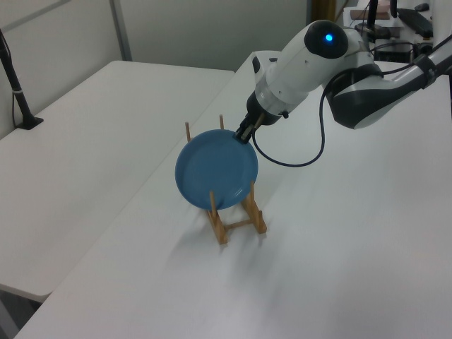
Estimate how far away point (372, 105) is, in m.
0.706
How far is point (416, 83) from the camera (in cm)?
70.7
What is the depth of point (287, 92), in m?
0.741
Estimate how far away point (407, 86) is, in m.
0.710
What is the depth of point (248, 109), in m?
0.843
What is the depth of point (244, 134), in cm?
86.5
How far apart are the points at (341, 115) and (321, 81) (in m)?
0.072
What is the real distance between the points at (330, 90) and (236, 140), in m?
0.273
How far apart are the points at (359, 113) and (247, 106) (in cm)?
22.2
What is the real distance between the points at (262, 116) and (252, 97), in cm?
4.3
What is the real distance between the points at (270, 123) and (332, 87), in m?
0.155
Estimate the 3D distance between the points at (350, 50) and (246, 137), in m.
0.261
